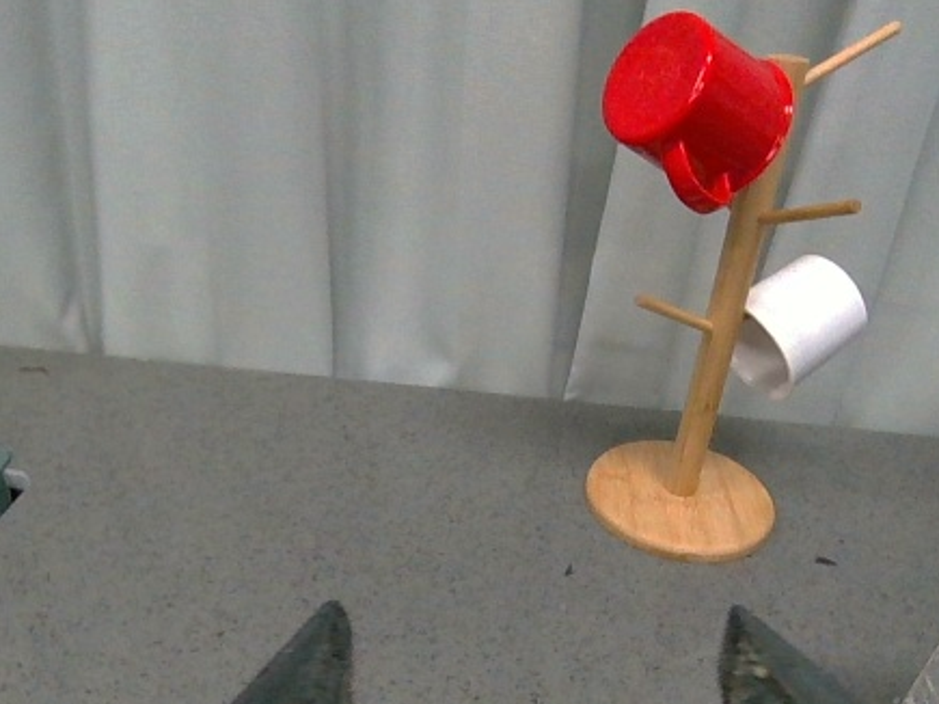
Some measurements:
Question: By how much should the gripper move forward to bring its tips level with the red mug? Tell me briefly.
Answer: Around 357 millimetres to go.

Question: how much do we shift the wrist sideways to center the fingers on the red mug
Tell me briefly.
Answer: That's 112 millimetres right.

Question: For pointing straight at the red mug, is the needed shift up or down in the camera frame? Tell me briefly.
Answer: Camera frame says up.

